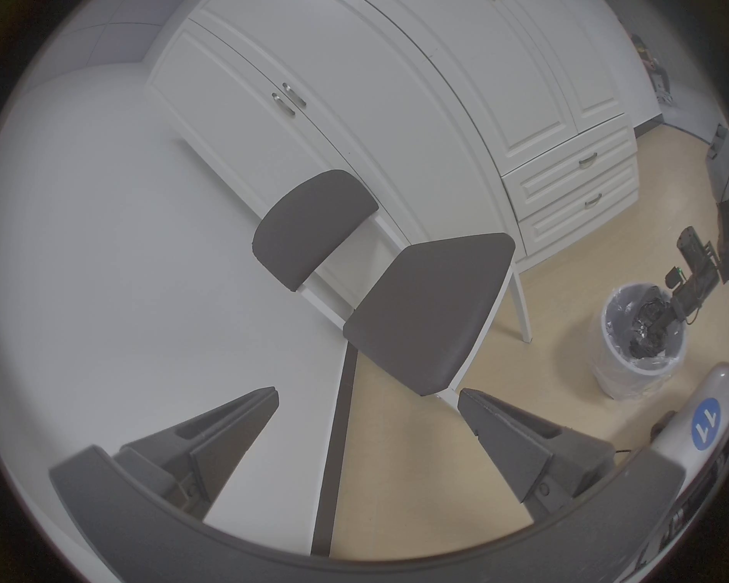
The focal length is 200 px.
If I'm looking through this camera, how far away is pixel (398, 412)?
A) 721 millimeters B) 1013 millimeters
A
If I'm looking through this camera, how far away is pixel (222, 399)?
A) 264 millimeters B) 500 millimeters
B
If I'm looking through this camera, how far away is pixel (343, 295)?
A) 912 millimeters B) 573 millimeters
A
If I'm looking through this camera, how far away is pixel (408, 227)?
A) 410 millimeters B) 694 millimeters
B
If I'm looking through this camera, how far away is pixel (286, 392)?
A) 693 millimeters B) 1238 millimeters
A
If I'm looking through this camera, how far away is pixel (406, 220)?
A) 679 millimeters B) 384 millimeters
A
